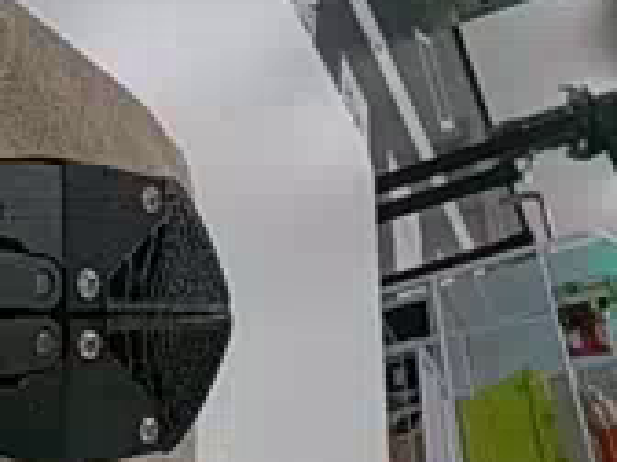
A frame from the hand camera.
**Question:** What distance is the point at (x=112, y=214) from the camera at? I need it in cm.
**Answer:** Depth: 16.4 cm.

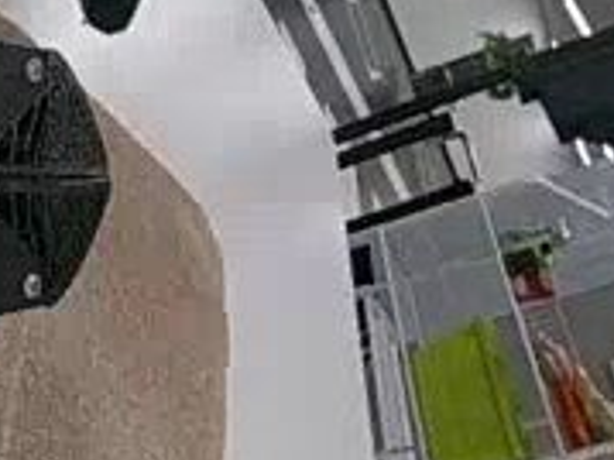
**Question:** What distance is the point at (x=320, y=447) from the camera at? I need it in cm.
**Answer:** Depth: 53.0 cm.

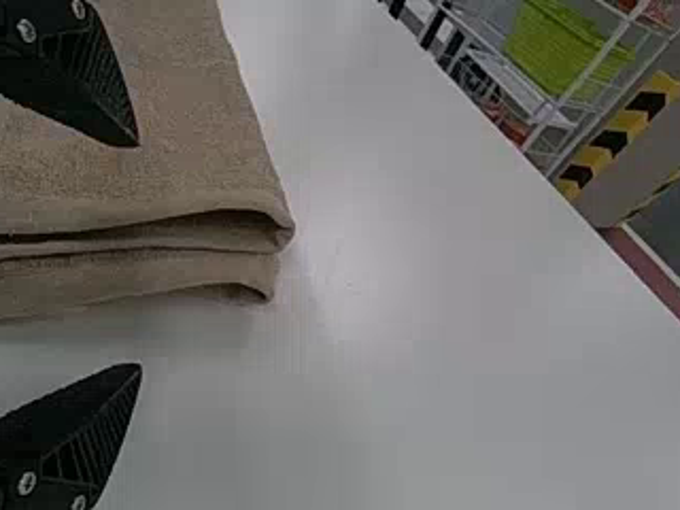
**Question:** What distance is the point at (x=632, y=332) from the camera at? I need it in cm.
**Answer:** Depth: 39.5 cm.

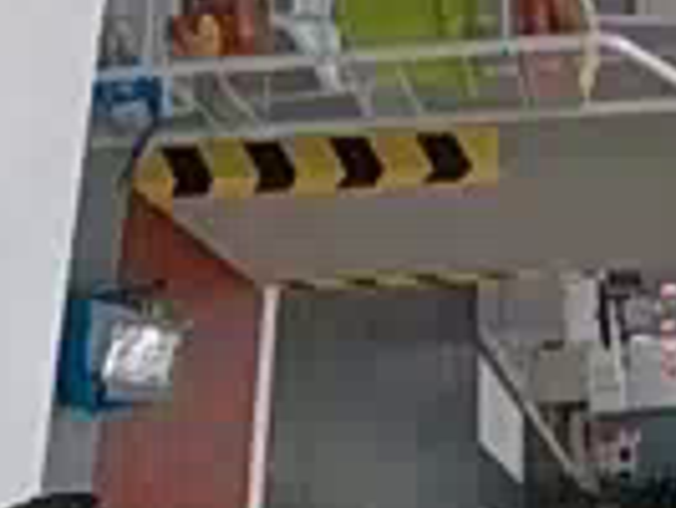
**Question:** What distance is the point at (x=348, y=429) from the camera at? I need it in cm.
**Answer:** Depth: 423.4 cm.

